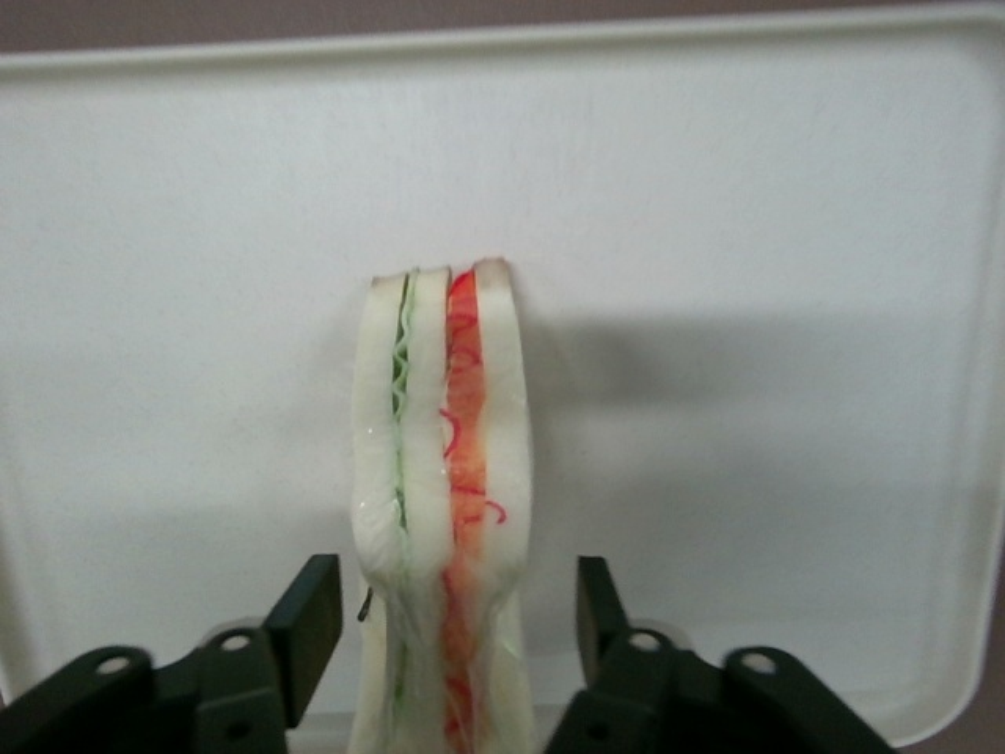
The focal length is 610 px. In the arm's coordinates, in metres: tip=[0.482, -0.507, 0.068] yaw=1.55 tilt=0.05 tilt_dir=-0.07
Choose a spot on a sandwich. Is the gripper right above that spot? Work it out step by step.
Sandwich: pixel (443, 473)
Going straight down, the gripper lands at: (461, 580)
Error right in the picture ≈ -0.005 m
Error up in the picture ≈ 0.030 m
Picture right, in the arm's axes = (cos(yaw), sin(yaw)) = (cos(1.55), sin(1.55)) = (0.021, 1.000)
Picture up, in the arm's axes = (-sin(yaw), cos(yaw)) = (-1.000, 0.021)
Move = error right × picture right + error up × picture up = -0.005 × (0.021, 1.000) + 0.030 × (-1.000, 0.021) = (-0.030, -0.004) m
New position = tip + move = (0.482, -0.507) + (-0.030, -0.004) = (0.452, -0.511) m
Length of the move = √((-0.030)² + (-0.004)²) = 0.030 m
Lined up (within 0.02 m)? 0.030 ≥ 0.02, so no
